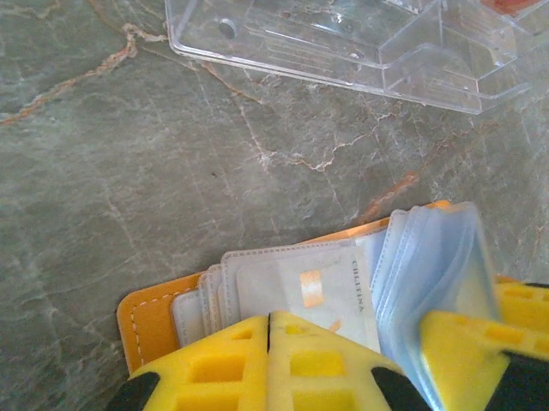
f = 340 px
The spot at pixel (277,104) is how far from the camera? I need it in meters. ~0.121 m.
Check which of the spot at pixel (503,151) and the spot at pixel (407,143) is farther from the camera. The spot at pixel (503,151).
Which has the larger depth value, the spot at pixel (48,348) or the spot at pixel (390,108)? The spot at pixel (390,108).
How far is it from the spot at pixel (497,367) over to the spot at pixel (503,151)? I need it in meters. ~0.180 m.
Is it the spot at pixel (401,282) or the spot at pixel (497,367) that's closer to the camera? The spot at pixel (497,367).
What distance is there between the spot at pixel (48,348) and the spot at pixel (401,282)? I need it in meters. ~0.117 m.
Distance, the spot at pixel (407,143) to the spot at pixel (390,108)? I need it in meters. ~0.019 m.
